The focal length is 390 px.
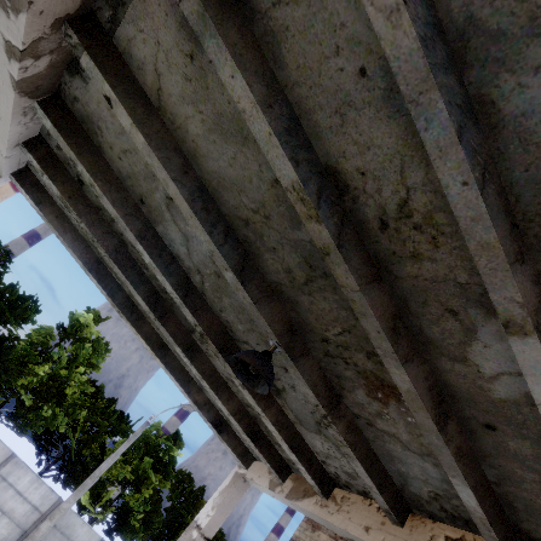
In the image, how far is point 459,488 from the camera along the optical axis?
12.6 feet

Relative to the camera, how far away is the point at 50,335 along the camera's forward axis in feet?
65.1

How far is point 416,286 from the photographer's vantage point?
3.16m

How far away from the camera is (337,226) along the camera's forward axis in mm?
3019

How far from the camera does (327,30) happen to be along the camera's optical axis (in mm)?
2496

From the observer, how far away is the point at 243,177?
3499 millimetres

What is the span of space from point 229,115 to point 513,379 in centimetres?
305

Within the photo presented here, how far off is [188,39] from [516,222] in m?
2.59

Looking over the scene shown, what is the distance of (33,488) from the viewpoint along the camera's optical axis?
1549cm

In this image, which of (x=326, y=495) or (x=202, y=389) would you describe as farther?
(x=202, y=389)

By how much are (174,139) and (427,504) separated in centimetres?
524

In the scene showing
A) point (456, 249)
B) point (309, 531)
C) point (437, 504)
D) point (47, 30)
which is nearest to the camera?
point (456, 249)

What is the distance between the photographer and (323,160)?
9.79 feet

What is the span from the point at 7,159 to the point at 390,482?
21.8ft

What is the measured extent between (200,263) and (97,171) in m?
1.58

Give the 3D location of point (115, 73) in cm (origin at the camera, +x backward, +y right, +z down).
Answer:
(-341, -136, -169)

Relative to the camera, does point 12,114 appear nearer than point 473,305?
No

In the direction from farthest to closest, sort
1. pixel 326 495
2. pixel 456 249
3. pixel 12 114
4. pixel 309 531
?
pixel 309 531, pixel 326 495, pixel 12 114, pixel 456 249

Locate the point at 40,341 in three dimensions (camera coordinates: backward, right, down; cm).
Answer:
(-2037, -1299, 404)

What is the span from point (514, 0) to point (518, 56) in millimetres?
234

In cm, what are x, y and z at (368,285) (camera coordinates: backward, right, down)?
(-317, 76, 13)

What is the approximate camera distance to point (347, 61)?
8.29ft

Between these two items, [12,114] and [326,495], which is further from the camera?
[326,495]
